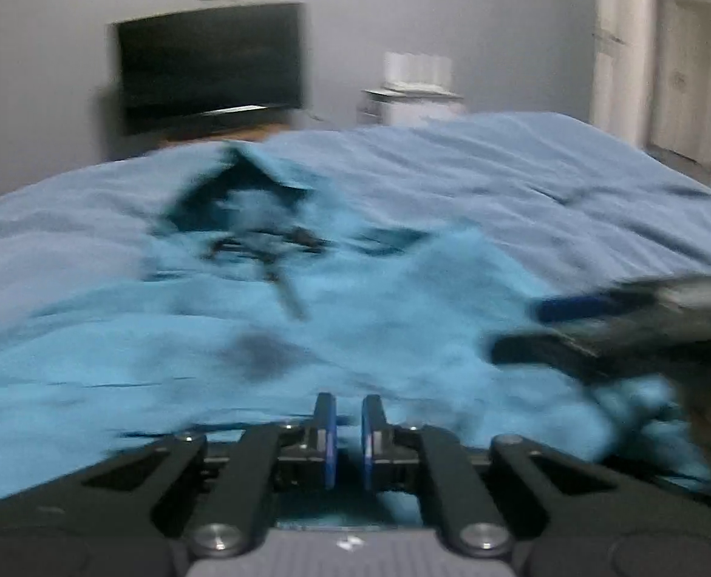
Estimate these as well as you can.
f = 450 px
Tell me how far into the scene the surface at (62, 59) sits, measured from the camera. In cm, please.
Roughly 152.1 cm.

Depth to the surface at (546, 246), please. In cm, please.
Its depth is about 56.7 cm.

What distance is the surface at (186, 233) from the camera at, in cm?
Looks like 60.9 cm.

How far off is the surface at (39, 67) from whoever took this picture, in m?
Close to 1.493 m.

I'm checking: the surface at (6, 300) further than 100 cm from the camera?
no

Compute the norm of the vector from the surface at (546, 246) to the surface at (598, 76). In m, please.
2.449 m or so.

